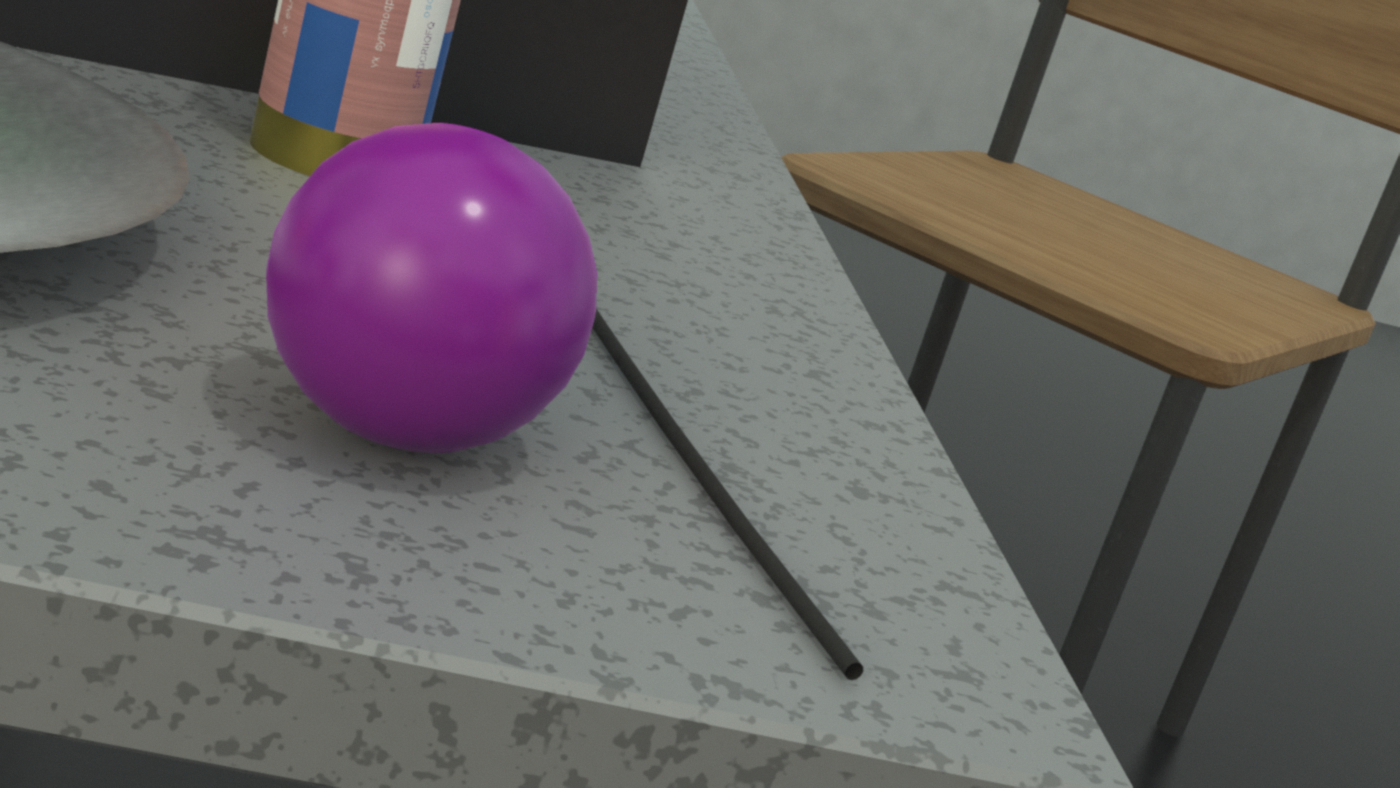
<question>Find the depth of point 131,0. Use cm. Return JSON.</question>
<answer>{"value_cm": 58.9}</answer>
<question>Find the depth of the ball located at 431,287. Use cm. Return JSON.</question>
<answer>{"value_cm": 34.1}</answer>
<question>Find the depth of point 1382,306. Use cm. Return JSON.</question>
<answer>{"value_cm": 407.9}</answer>
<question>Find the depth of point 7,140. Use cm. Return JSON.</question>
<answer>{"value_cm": 46.5}</answer>
